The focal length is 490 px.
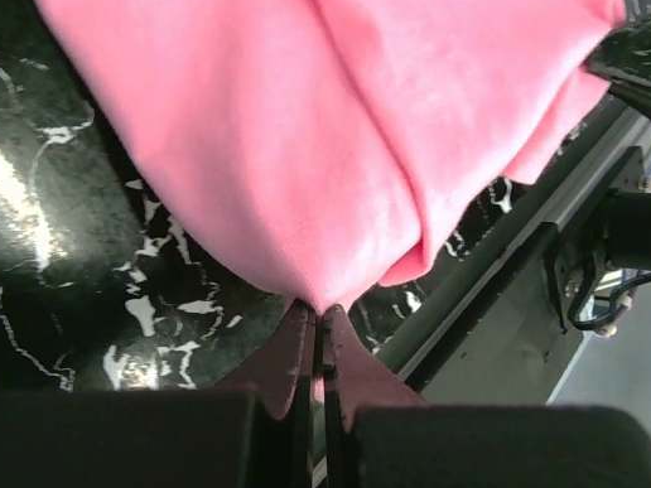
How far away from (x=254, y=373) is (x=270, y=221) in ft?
0.200

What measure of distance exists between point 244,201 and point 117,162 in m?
0.044

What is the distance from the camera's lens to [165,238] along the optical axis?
0.544 feet

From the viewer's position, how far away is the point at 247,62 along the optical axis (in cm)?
15.7

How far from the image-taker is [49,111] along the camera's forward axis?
140 millimetres

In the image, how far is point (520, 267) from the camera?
0.334 metres

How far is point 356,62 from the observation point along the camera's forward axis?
17.3 centimetres

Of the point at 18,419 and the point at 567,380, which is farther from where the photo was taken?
the point at 567,380

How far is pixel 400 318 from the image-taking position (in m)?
0.253

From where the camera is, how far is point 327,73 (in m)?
0.172

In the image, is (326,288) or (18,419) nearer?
(18,419)

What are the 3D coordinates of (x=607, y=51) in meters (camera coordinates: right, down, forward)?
(0.116, -0.080, 0.202)

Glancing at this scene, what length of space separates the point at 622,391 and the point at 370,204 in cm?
48.8

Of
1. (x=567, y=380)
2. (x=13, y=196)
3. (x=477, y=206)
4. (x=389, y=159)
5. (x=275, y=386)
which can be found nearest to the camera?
(x=275, y=386)

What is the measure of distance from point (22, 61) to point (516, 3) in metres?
0.180

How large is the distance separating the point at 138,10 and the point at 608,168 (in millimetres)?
408

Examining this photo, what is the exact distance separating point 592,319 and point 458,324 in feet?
0.611

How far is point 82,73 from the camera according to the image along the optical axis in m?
0.142

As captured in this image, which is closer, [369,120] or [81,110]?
[81,110]

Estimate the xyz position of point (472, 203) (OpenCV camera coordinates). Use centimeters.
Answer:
(8.6, -2.4, 28.9)

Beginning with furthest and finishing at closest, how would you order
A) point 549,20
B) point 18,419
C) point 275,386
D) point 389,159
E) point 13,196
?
1. point 549,20
2. point 389,159
3. point 13,196
4. point 275,386
5. point 18,419

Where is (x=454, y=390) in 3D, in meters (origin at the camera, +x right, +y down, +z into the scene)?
(0.077, 0.087, 0.290)

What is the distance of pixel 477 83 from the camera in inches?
7.36
